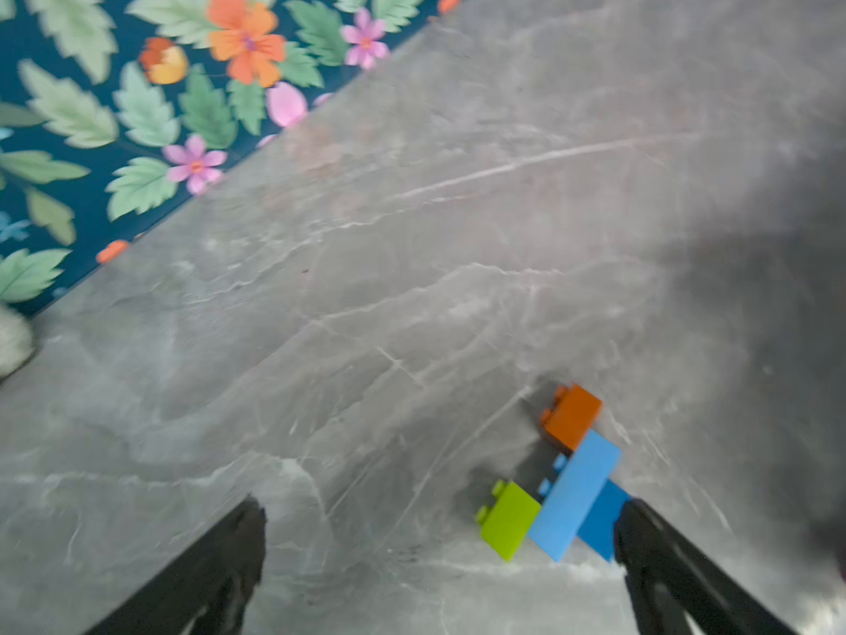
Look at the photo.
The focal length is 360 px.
[request] Estimate the true distance between the orange brick @ x=567, y=421 and the blue brick @ x=592, y=462.
[A] 3.4 cm
[B] 2.3 cm
[reply] B
[request] From end to end, how long is the orange brick @ x=567, y=421?
[reply] 3.3 cm
[request] How far away from the viewer does the orange brick @ x=567, y=421 sit?
[A] 44.5 cm
[B] 20.7 cm
[reply] B
